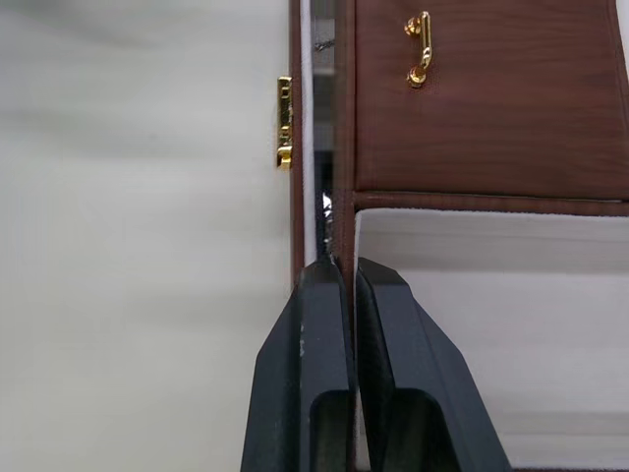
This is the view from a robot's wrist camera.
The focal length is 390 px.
The camera depth at point column 617, row 129 is 0.10m.
The camera is separated from point column 313, row 139 by 0.12m.
Along the camera's viewing axis, point column 341, row 305 is 0.07m out.
The camera is separated from point column 543, row 257 by 0.10m.
Of point column 524, row 272 and point column 318, row 330, the more distant from the viewpoint is point column 524, row 272.
Along the camera's viewing axis, point column 564, row 161 is 0.10m out.
